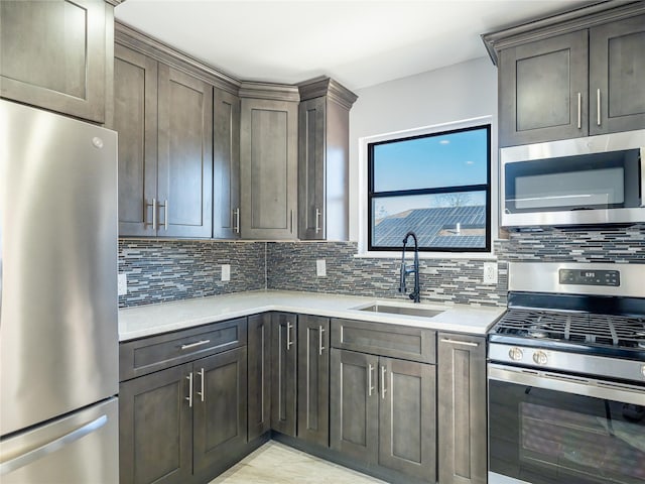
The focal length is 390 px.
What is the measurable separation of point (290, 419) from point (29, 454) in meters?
1.47

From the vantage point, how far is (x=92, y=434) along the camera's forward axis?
1503 millimetres

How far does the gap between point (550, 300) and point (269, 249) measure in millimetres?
2158

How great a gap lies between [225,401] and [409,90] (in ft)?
7.71

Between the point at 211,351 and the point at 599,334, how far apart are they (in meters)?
1.87

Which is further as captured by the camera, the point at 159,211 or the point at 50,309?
the point at 159,211

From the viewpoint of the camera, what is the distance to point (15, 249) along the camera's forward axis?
1.26 m

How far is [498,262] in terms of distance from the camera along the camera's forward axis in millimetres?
2412

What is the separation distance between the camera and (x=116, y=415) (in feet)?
5.28

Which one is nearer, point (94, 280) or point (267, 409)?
point (94, 280)

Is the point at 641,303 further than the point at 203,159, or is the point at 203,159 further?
the point at 203,159

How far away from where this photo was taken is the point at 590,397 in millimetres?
1573

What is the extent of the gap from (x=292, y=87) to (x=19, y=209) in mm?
1993

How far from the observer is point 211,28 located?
2.12 metres

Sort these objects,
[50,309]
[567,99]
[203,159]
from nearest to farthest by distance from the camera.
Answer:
[50,309] → [567,99] → [203,159]

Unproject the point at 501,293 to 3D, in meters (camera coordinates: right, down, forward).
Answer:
(1.09, 0.32, 2.40)

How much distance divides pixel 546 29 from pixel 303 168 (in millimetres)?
1620

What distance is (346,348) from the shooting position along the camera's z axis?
7.47 ft

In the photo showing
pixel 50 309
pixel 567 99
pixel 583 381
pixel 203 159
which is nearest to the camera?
pixel 50 309

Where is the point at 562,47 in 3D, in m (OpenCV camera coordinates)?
(1.19, -0.96, 1.96)

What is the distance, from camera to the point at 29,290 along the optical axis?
1295mm

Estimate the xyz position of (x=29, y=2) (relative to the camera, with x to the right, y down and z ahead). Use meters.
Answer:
(-1.04, -0.85, 1.40)

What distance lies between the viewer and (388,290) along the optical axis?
281 cm
